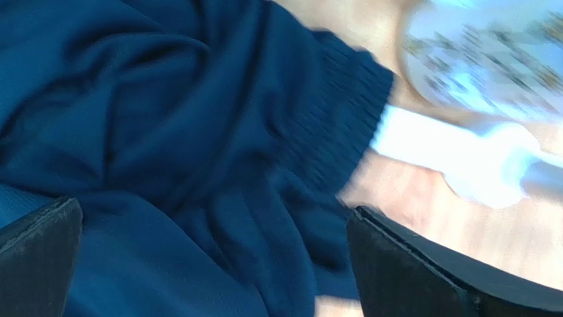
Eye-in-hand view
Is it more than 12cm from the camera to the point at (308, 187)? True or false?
true

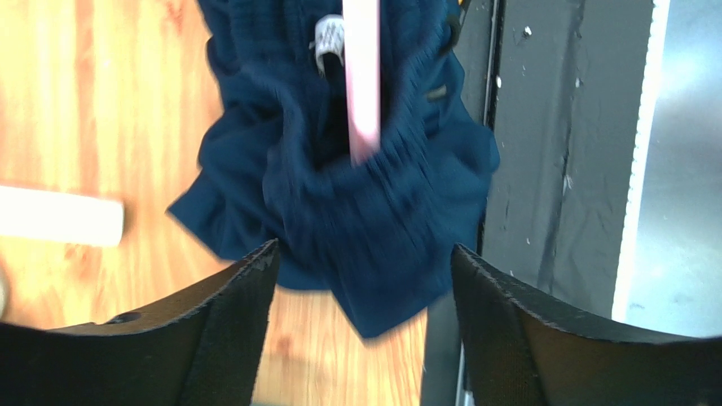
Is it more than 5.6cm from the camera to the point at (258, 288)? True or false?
true

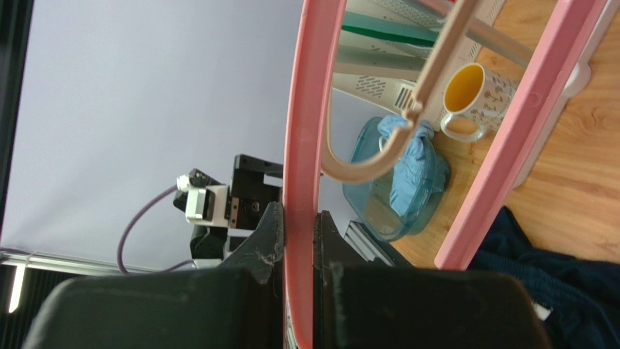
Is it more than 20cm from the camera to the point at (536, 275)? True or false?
true

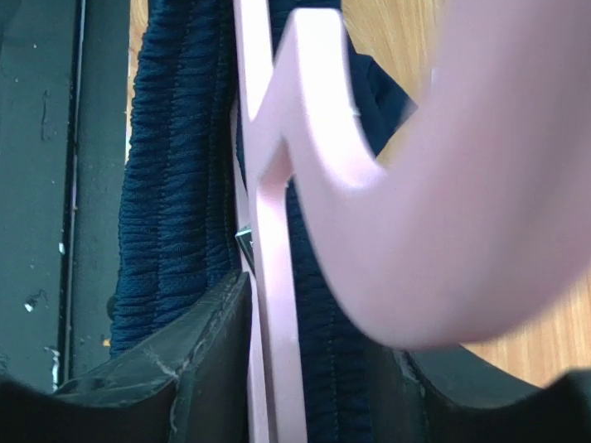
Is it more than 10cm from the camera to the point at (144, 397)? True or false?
false

